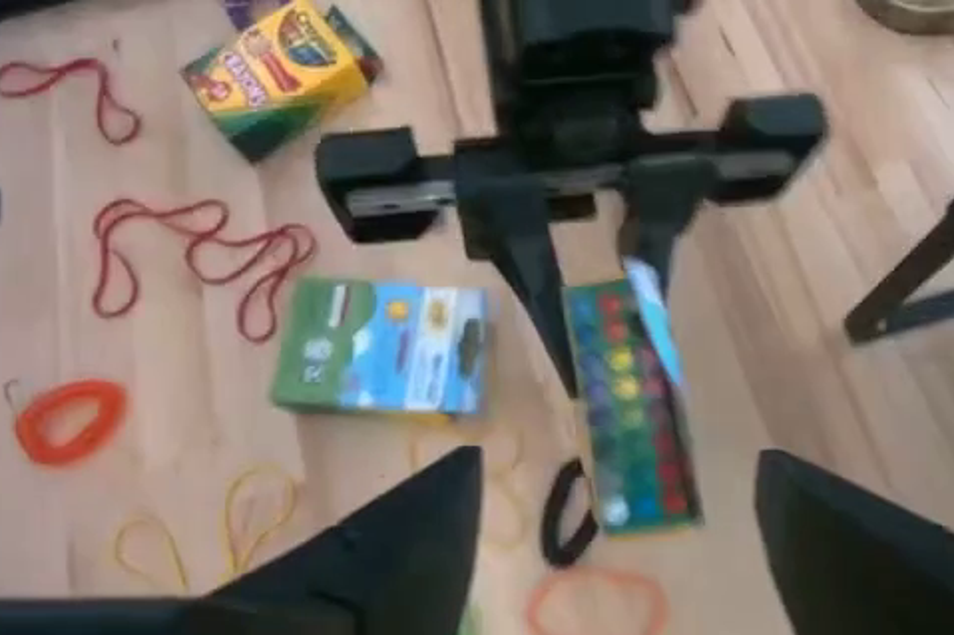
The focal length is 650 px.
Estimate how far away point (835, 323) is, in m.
0.363
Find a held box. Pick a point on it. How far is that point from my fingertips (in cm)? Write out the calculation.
Where the fingertips would meet: pixel (632, 471), depth: about 10.9 cm
Held box: pixel (632, 407), depth: about 21.3 cm
Forward = object depth - fingertip depth = 21.3 - 10.9 = 10.4 cm
Right of the fingertips: about 1.0 cm
Down from the fingertips: about -0.4 cm
Total distance = sqrt(forward^2 + right^2 + down^2) = sqrt(10.4^2 + 1.0^2 + (-0.4)^2) = 10.5 cm
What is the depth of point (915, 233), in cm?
37.6
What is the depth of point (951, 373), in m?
0.349
